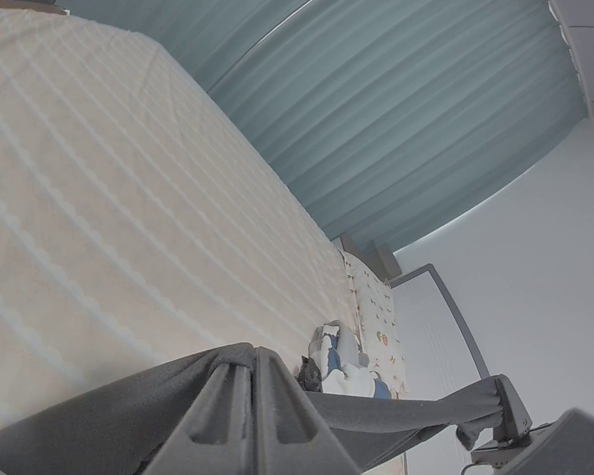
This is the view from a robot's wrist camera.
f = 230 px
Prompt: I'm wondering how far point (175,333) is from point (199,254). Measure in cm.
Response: 16.7 centimetres

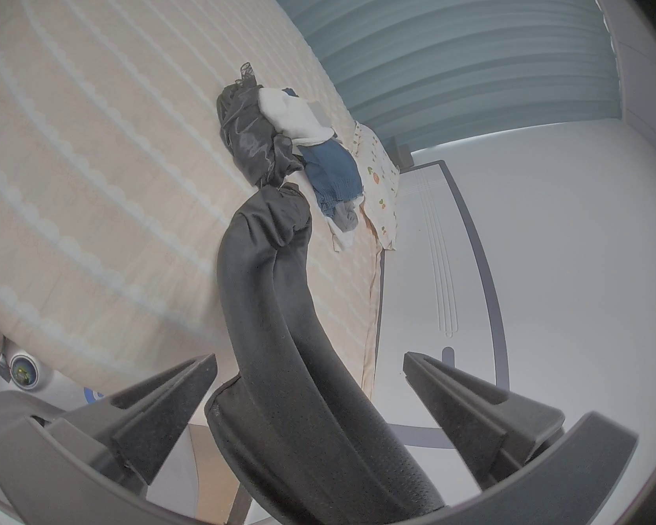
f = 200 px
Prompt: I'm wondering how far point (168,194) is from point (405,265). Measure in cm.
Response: 85.3 centimetres

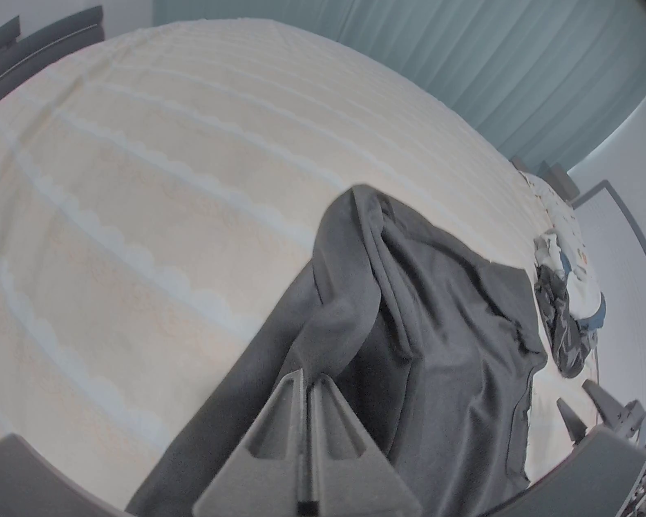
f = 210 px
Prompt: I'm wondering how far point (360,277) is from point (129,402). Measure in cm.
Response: 15.0 centimetres

